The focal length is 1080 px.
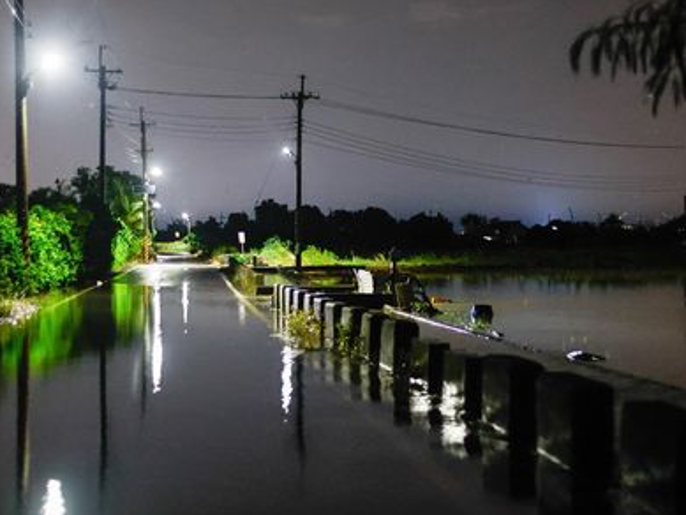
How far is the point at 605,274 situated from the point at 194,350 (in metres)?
47.5

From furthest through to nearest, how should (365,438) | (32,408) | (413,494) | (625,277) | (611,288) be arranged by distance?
1. (625,277)
2. (611,288)
3. (32,408)
4. (365,438)
5. (413,494)

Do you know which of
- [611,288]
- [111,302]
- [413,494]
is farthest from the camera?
[611,288]

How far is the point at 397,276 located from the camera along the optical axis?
33672 millimetres

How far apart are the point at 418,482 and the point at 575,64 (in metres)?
4.57

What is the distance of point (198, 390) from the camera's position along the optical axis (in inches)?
537

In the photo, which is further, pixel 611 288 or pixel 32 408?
pixel 611 288

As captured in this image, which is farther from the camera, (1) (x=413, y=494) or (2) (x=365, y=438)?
(2) (x=365, y=438)

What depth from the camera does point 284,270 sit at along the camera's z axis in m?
50.7

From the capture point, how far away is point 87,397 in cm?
1300

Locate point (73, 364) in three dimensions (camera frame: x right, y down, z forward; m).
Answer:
(-4.05, 1.61, 16.47)

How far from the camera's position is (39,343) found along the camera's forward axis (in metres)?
19.6

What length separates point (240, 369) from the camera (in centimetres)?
1589

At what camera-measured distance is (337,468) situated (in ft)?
28.7

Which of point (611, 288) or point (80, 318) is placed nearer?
point (80, 318)

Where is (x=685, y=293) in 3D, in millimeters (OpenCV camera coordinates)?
(14164, 1495, 43871)

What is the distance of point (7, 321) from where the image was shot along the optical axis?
2342 cm

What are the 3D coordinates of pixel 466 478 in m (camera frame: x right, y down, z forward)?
(0.96, 1.71, 8.28)

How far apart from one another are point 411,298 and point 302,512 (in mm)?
22299

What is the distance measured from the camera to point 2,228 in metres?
27.4

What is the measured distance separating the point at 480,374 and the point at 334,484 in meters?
3.49

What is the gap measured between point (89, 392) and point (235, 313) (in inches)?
587

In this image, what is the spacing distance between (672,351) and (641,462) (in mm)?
16713
